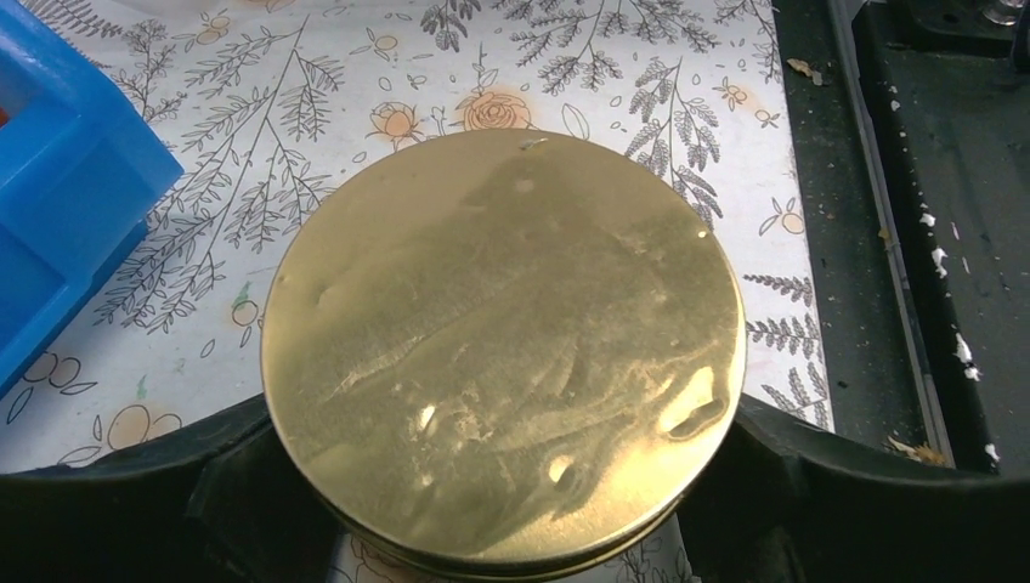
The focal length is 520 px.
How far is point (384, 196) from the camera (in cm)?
9.7
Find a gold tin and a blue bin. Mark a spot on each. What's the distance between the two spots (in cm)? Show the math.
Gold tin: at (502, 339), depth: about 8.2 cm
Blue bin: at (91, 169), depth: about 13.0 cm
Difference in the image plane: about 11.2 cm
Depth difference = 13.0 - 8.2 = 4.8 cm
Straight-line distance = sqrt(difference in the image plane^2 + depth difference^2) = sqrt(11.2^2 + 4.8^2) = 12.2 cm
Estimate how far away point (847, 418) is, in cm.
16.0
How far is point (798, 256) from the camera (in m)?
0.17
